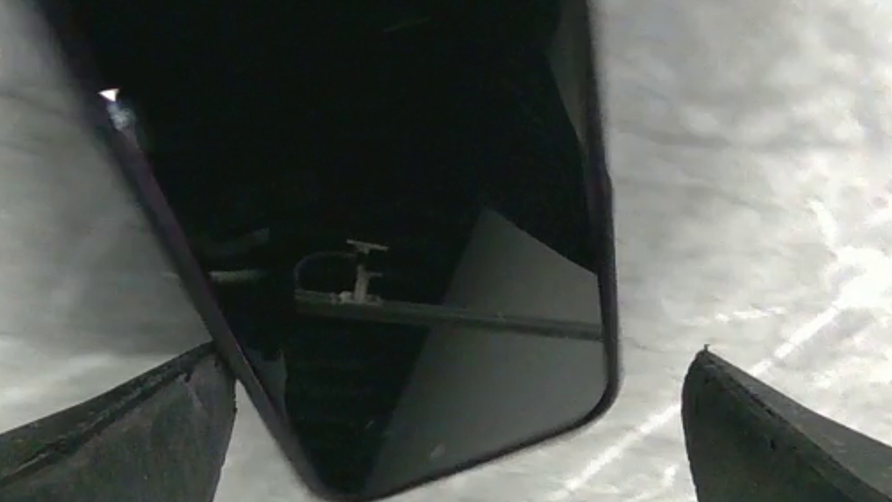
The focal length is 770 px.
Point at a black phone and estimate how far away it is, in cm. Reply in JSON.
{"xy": [321, 9], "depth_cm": 11.1}
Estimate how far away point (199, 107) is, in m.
0.12
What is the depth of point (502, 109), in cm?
13.0
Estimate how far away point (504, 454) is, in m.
0.20
